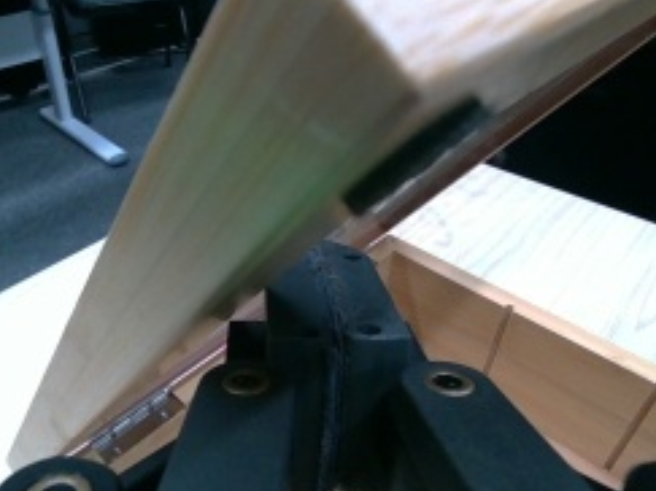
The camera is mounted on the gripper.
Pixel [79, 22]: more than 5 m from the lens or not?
no

